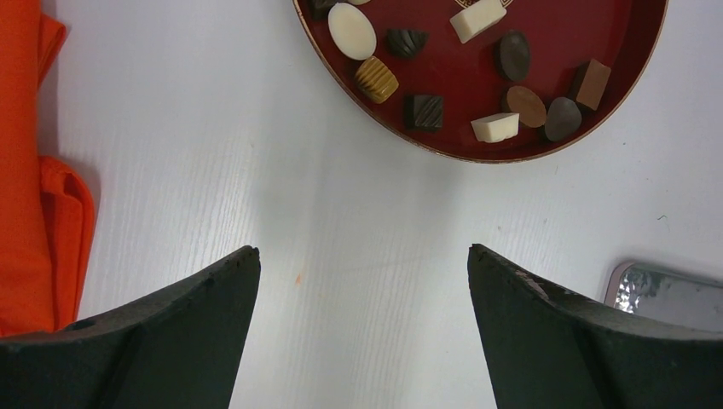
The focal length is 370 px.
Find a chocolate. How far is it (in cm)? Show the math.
Pixel: (423, 106)
Edges: (403, 113), (442, 113)
Size in the image = 442 - 403 = 39 px
Actual size ≈ 2.8 cm
Distance from the camera = focal length · actual size / size in the image = 370 · 2.8 / 39 = 26.6 cm
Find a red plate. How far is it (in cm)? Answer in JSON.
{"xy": [578, 30], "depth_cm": 30.1}
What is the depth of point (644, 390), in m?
0.057
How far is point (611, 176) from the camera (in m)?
0.323
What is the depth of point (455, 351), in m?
0.305
